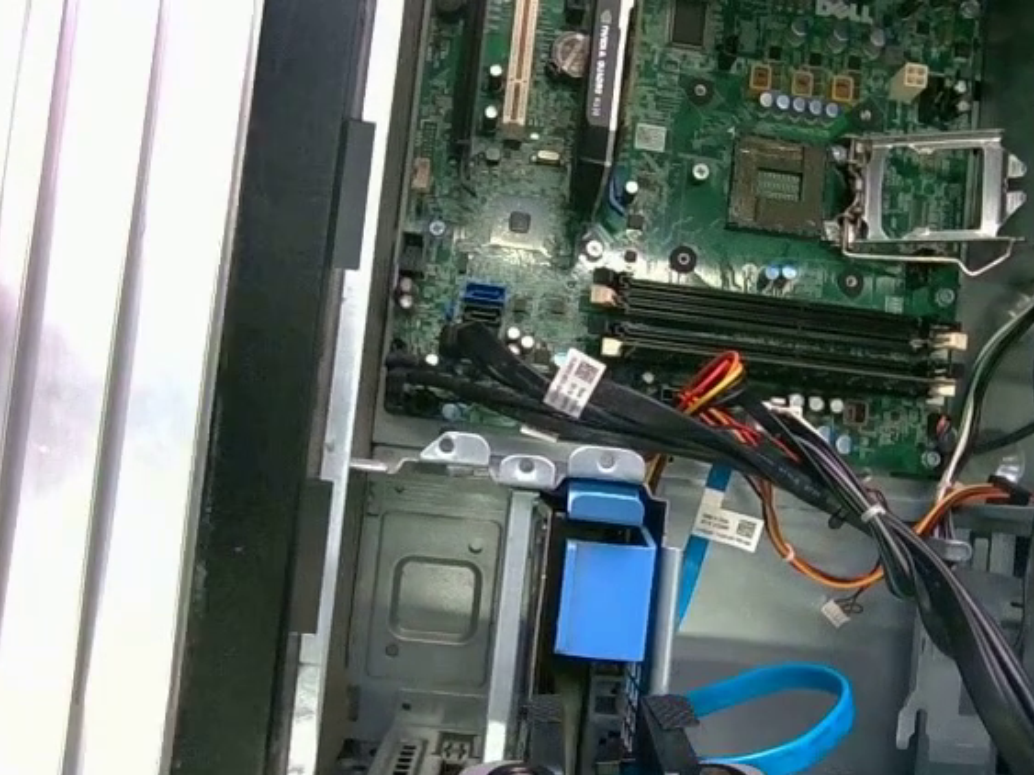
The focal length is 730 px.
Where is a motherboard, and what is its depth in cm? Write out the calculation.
Position in the image: (645, 175)
Edge pixels: (411, 181), (957, 239)
Span in pixels = √((957 − 411)² + (239 − 181)²) = 549 px
Actual span ≈ 22.7 cm
Depth = focal length × actual span / span in pixels = 730 × 22.7 / 549 = 30.2 cm
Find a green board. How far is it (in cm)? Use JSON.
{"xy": [695, 105], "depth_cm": 31.5}
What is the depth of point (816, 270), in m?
0.316
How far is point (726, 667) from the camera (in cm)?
32.6
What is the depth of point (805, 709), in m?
0.328
